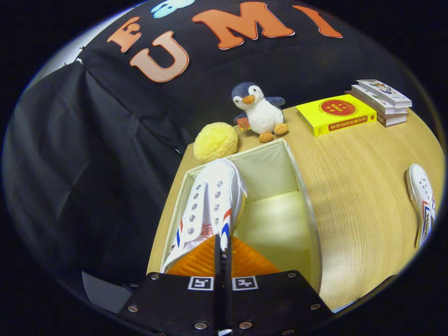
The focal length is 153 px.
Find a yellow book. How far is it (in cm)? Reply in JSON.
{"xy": [335, 113], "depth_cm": 35.4}
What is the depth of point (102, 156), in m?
0.701
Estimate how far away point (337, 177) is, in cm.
27.8
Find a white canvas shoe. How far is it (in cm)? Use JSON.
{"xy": [209, 206], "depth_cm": 16.4}
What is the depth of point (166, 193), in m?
1.026
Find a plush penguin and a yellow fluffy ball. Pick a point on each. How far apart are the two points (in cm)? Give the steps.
Plush penguin: at (260, 113), depth ≈ 44.0 cm
Yellow fluffy ball: at (215, 141), depth ≈ 46.9 cm
Gap across the image ≈ 17.6 cm
Depth gap = 46.9 − 44.0 = 2.9 cm
Straight-line distance = √(gap across the image² + depth gap²) = √(17.6² + 2.9²) = 17.8 cm
